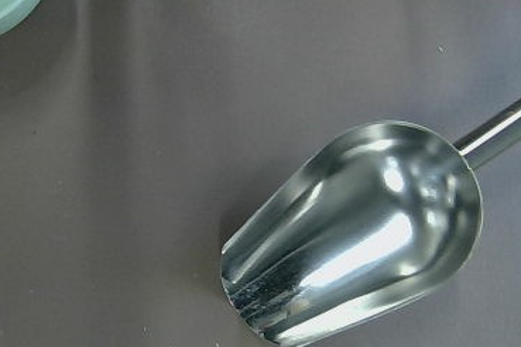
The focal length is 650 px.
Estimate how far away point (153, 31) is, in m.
0.41
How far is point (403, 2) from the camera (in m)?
0.40
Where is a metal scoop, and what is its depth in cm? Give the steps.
Position in the image: (374, 223)
Endpoints: (377, 123), (475, 243)
Span in pixels = √((475 - 377)² + (243 - 123)²) = 155 px
Actual span ≈ 8.3 cm
Depth = focal length · actual span / span in pixels = 650 · 8.3 / 155 = 34.8 cm
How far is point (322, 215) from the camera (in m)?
0.36
